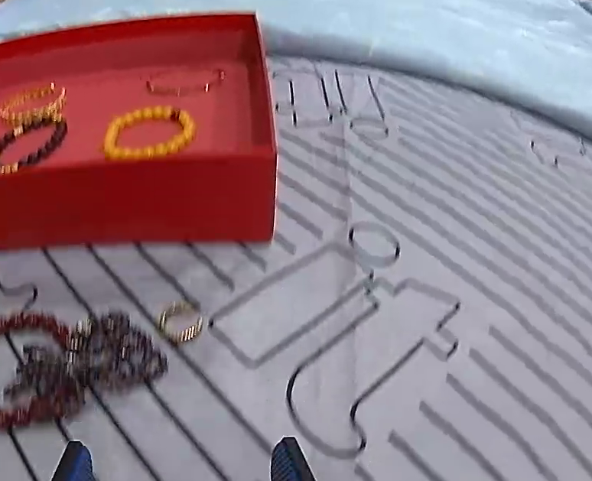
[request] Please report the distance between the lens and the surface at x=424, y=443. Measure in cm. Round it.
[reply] 16 centimeters
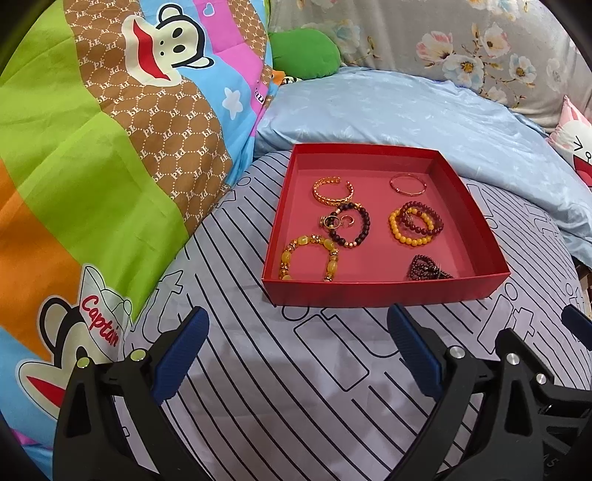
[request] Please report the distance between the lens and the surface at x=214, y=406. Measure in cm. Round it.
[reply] 15 centimeters
